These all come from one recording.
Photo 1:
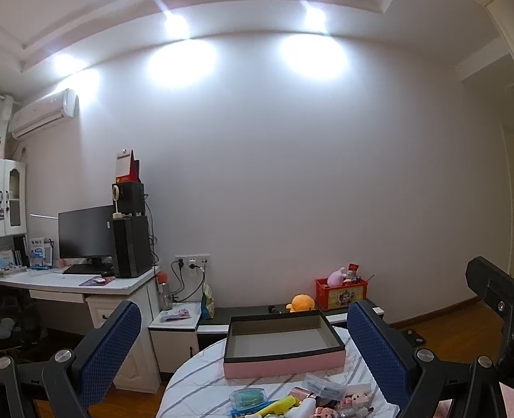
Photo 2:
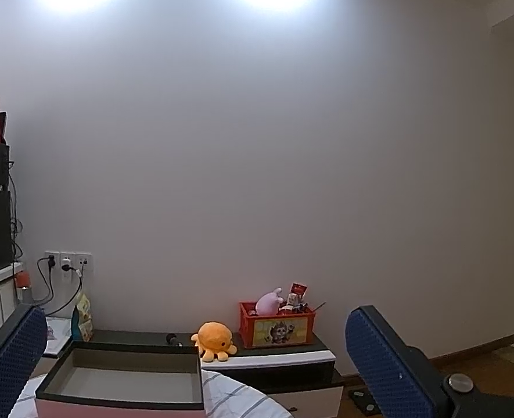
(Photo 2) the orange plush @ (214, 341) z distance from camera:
1.39m
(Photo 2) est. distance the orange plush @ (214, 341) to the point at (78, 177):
0.97m
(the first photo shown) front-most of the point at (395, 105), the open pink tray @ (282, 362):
the open pink tray @ (282, 362)
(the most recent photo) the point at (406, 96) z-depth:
1.90m
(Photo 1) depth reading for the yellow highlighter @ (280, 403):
0.32m
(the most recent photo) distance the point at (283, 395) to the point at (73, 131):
1.53m
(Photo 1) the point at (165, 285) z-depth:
1.50m
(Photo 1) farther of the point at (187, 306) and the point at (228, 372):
the point at (187, 306)
